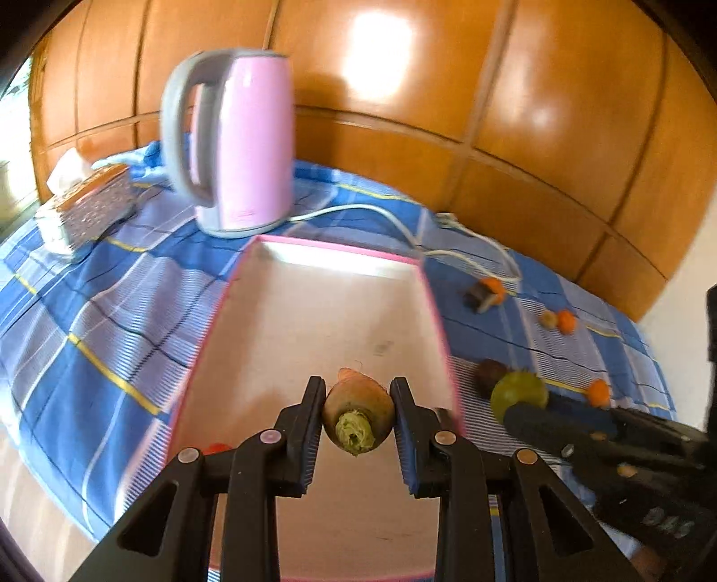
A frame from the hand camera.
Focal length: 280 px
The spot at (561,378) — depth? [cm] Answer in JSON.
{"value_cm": 27.2}

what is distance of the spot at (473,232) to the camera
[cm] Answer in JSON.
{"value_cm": 49.3}

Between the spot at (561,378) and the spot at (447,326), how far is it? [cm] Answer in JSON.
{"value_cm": 17.7}

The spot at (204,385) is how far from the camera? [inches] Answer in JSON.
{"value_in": 6.6}

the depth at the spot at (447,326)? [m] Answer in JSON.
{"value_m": 0.289}

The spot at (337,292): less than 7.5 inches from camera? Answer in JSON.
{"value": false}

